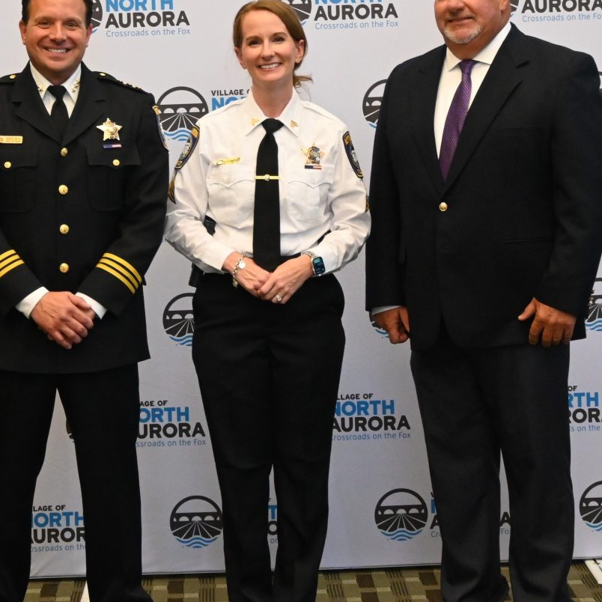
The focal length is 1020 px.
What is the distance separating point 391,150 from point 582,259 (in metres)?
0.56

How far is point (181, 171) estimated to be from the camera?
8.76ft

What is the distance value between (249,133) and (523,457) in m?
1.09

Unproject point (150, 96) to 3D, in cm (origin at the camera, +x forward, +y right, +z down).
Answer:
(264, -39, -53)

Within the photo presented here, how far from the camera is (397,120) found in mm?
2670

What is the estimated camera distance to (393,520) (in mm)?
3434

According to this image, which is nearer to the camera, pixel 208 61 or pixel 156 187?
pixel 156 187

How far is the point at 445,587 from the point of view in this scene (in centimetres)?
282

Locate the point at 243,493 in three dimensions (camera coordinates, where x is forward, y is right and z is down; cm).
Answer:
(266, -15, 50)

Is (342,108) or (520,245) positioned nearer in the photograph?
(520,245)

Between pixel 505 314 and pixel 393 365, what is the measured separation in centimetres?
85

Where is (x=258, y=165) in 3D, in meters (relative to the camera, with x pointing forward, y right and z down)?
(2.60, -0.11, -0.35)

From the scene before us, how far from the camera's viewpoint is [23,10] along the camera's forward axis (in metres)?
2.48

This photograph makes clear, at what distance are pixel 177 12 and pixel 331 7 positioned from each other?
482mm

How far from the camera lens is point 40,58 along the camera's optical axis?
2.45 m

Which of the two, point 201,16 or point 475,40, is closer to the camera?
point 475,40

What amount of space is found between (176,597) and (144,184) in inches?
54.1

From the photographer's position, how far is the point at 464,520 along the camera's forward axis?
2.76 meters

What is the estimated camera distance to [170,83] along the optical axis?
322 cm

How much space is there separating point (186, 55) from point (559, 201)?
133 cm

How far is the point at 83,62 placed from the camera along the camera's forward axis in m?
2.87
